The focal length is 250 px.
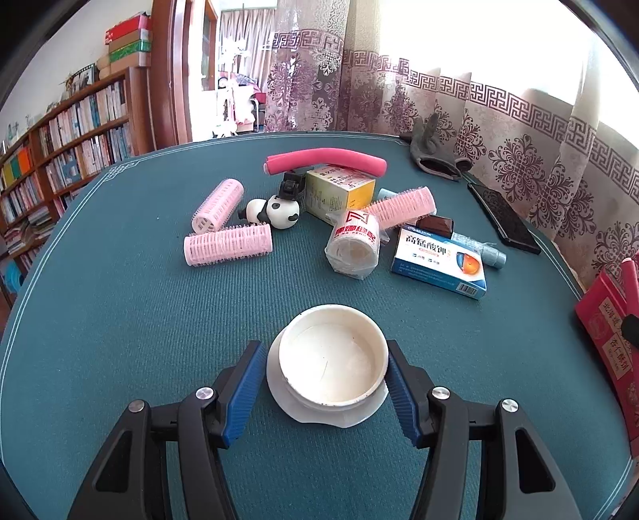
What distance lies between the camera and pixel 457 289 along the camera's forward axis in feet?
0.604

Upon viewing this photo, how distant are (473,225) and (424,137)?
0.237m

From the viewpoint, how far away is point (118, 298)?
15.4 centimetres

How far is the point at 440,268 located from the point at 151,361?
0.730ft

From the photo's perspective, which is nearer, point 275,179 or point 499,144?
point 275,179

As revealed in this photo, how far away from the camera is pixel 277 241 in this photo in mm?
212

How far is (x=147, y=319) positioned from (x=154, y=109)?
4.776 ft

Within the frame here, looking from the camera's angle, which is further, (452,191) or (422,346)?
(452,191)

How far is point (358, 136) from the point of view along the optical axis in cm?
47.0

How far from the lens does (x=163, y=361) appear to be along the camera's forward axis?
0.128m

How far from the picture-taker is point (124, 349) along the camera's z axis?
12.7 centimetres

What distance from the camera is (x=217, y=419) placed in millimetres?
67

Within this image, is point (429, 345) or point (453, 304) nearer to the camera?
point (429, 345)

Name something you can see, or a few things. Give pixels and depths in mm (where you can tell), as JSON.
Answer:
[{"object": "wrapped roll", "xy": [354, 244], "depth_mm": 169}, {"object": "panda toy", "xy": [276, 210], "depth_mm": 204}, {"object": "blue-white medicine box", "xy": [437, 262], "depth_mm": 185}, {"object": "white cup", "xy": [334, 356], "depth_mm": 115}, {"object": "red tin", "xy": [611, 332]}, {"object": "yellow box", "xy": [340, 192], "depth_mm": 202}]

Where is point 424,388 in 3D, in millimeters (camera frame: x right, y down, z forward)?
(37, 39, 79)

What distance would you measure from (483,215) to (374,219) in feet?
0.729

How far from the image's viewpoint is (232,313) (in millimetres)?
159

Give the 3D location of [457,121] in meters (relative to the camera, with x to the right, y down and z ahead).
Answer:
(0.305, -0.365, 0.411)
